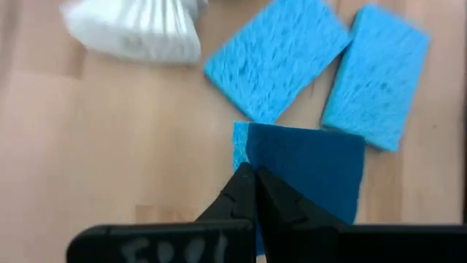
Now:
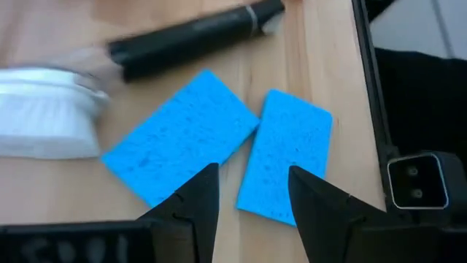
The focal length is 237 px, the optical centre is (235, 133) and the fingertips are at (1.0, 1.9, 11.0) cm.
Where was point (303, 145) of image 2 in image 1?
[395, 67]
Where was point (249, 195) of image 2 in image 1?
[337, 113]
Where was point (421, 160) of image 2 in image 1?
out of view
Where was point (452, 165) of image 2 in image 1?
out of view
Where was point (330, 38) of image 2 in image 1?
out of view
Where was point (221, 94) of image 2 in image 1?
[314, 6]
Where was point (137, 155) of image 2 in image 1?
[235, 64]
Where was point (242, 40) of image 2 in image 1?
out of view
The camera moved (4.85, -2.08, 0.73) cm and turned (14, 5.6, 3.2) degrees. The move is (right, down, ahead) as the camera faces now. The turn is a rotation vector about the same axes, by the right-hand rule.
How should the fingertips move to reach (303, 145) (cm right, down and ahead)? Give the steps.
Match in image 1: (395, 67)
Lens distortion: small
Without the rotation = (395, 67) rotated by (-14, -5.6, -3.2) degrees = (356, 121)
Shift in x = 356 − 303 = 53 px
Pixels from centre = 356 − 235 = 121 px
Depth = (focal length × move right − pixels from centre × move ahead) ÷ shift = (237 × 4.85 − 121 × 0.73) ÷ 53 = (1149.45 − 88.33) ÷ 53 = 1061.12 ÷ 53 = 20.0 cm
Right of the camera = (x − centre x) × depth ÷ focal length = (303 − 235) × 20.0 ÷ 237 = 5.7 cm
Down from the camera = (y − centre y) × depth ÷ focal length = (145 − 133) × 20.0 ÷ 237 = 1.0 cm
From the fingertips = (right, down, depth) − fingertips = (5.7, 1.0, 20.0) − (1.0, 1.9, 11.0) = (4.7, -0.9, 9.0) cm
Is that point where the fingertips would close? no
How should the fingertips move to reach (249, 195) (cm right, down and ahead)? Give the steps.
Match in image 1: (337, 113)
Lens distortion: small
Without the rotation = (337, 113) rotated by (-14, -5.6, -3.2) degrees = (311, 166)
Shift in x = 311 − 249 = 62 px
Pixels from centre = 311 − 235 = 76 px
Depth = (focal length × move right − pixels from centre × move ahead) ÷ shift = (237 × 4.85 − 76 × 0.73) ÷ 62 = (1149.45 − 55.48) ÷ 62 = 1093.97 ÷ 62 = 17.6 cm
Right of the camera = (x − centre x) × depth ÷ focal length = (249 − 235) × 17.6 ÷ 237 = 1.0 cm
Down from the camera = (y − centre y) × depth ÷ focal length = (195 − 133) × 17.6 ÷ 237 = 4.6 cm
From the fingertips = (right, down, depth) − fingertips = (1.0, 4.6, 17.6) − (1.0, 1.9, 11.0) = (0.0, 2.7, 6.6) cm
Is that point where the fingertips would close? no
